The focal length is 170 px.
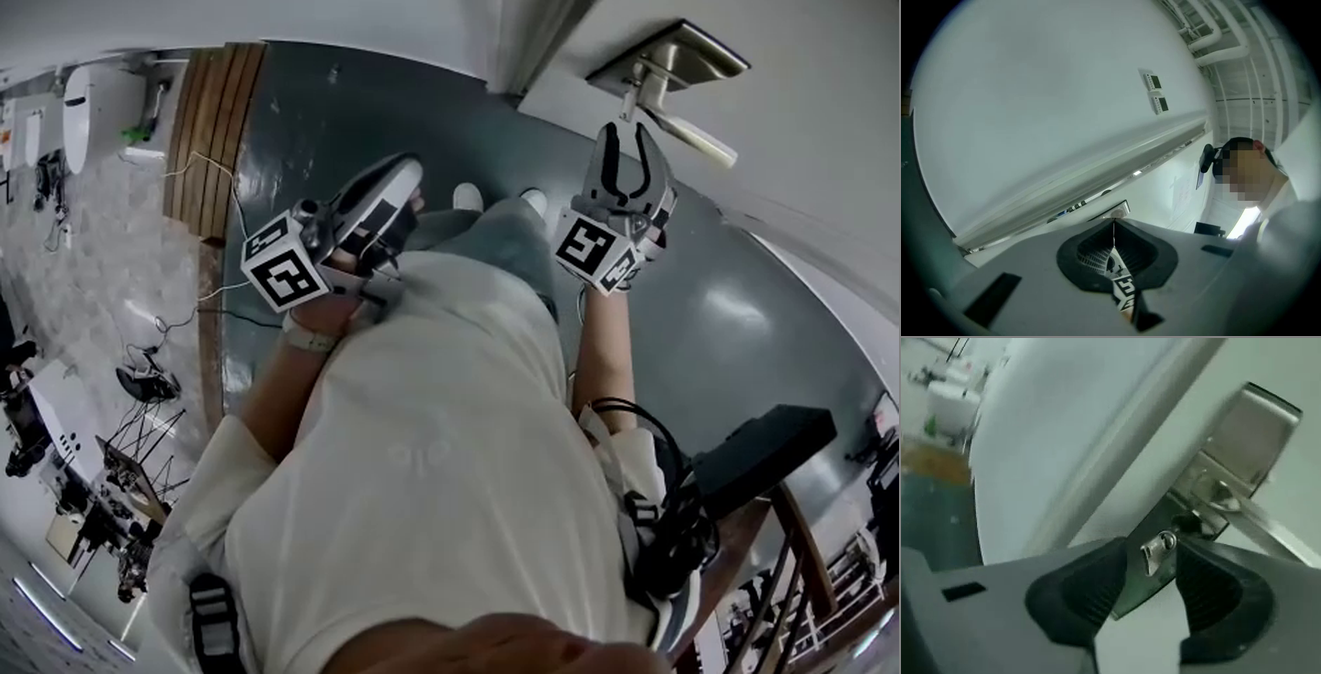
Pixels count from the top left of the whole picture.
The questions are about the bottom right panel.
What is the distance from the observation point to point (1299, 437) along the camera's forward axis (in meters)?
0.086

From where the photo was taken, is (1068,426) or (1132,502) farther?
(1068,426)

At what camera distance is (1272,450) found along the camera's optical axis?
0.099 m

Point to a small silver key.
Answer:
(1162, 545)

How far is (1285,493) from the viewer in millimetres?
105

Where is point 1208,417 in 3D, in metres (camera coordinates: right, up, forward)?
(0.100, 0.088, 0.134)

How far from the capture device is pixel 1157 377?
0.210 metres

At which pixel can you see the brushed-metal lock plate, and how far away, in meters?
(1251, 438), 0.110 meters

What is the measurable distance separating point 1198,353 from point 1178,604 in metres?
0.351

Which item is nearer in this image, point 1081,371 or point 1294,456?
point 1294,456

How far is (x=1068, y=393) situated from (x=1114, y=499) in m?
0.371

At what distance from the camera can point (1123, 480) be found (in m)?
0.204

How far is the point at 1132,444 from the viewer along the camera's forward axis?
0.236 meters

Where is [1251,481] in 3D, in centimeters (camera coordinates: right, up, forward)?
(12.3, 1.5, 11.6)

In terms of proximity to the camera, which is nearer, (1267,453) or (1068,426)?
(1267,453)

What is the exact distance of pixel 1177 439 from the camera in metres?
0.158

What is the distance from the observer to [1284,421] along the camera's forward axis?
0.086 meters

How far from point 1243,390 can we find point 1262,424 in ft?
0.145

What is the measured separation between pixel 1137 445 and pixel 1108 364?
26.5 centimetres
